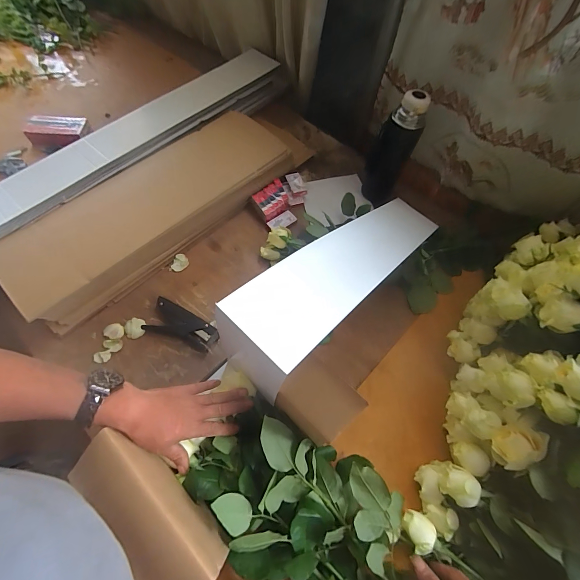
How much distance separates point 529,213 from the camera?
676mm

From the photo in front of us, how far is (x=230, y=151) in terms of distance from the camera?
0.741 meters

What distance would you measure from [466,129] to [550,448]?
0.622 m

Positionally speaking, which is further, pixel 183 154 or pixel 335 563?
pixel 183 154

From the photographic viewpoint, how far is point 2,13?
104.7cm

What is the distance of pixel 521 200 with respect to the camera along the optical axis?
0.672 meters

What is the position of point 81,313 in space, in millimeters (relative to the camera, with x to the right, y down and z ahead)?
(-416, 46, 603)

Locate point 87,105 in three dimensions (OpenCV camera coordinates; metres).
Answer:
(-0.635, -0.577, 0.945)

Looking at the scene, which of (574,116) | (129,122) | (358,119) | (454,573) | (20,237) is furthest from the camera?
(358,119)

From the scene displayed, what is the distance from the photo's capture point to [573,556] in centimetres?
38.6

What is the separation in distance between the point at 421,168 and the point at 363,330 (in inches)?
17.87

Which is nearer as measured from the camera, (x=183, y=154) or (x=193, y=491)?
(x=193, y=491)

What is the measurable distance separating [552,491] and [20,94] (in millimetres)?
1521

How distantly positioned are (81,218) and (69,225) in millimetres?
29

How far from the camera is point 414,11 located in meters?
0.597

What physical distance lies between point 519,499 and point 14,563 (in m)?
0.568

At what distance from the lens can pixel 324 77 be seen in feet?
2.903

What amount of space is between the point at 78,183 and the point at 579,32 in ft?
3.089

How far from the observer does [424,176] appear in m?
0.768

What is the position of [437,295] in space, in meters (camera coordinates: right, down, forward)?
(0.326, 0.012, 0.669)

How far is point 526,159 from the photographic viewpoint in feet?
2.016

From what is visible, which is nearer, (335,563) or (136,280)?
(335,563)

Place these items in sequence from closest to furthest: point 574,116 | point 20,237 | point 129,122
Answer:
point 574,116 → point 20,237 → point 129,122
